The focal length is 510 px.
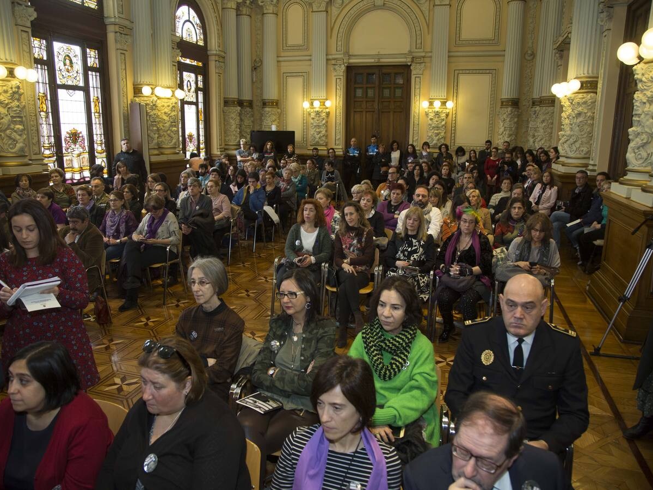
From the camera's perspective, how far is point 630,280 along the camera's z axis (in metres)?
5.29

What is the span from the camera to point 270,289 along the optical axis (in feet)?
22.2

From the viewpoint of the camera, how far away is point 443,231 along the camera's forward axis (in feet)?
21.0

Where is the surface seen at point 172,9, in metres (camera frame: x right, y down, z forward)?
(-3.72, -5.67, 12.22)

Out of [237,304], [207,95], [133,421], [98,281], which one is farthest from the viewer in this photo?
[207,95]

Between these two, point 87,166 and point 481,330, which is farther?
point 87,166

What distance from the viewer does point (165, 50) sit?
11698 mm

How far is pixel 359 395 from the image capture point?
202 cm

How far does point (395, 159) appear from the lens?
14.9 meters

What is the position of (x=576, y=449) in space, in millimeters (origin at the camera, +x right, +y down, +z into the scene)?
(1641, 1346, 3416)

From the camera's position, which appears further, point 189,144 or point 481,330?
point 189,144

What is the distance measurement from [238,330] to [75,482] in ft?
4.24

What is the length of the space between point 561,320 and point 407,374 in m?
3.68

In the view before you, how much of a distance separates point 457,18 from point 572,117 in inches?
274

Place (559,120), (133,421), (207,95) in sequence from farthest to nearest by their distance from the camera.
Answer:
1. (207,95)
2. (559,120)
3. (133,421)

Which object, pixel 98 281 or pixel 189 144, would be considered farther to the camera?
pixel 189 144

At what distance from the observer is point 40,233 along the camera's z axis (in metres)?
3.02

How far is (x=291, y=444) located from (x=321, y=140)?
1485 cm

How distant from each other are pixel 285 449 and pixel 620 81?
8836 mm

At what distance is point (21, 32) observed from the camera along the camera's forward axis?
8244mm

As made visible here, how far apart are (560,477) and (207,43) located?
15.1m

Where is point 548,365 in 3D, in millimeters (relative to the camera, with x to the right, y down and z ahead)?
(1059, 572, 2474)

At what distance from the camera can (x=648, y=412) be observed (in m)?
3.48
